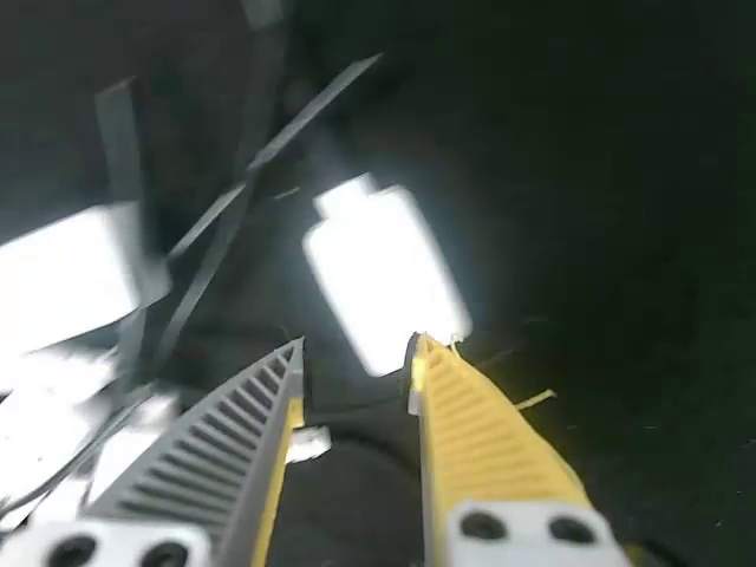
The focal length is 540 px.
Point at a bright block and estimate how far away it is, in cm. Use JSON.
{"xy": [384, 278], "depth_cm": 16.8}
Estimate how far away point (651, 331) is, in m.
0.175
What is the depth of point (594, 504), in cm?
20.1
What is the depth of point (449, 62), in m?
0.146
